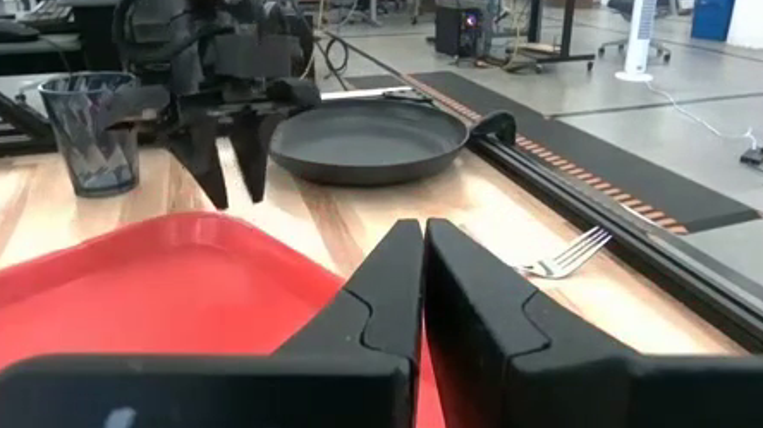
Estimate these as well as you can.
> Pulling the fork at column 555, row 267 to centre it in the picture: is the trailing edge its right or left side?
Right
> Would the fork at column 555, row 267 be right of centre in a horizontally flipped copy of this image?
No
